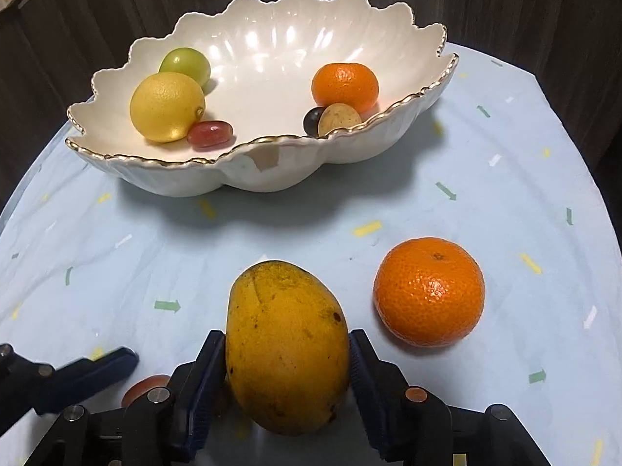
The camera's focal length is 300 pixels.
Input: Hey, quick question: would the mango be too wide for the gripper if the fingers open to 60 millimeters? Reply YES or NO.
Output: NO
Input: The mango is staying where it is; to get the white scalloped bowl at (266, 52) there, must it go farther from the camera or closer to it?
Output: closer
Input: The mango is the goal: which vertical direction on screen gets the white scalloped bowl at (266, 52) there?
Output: down
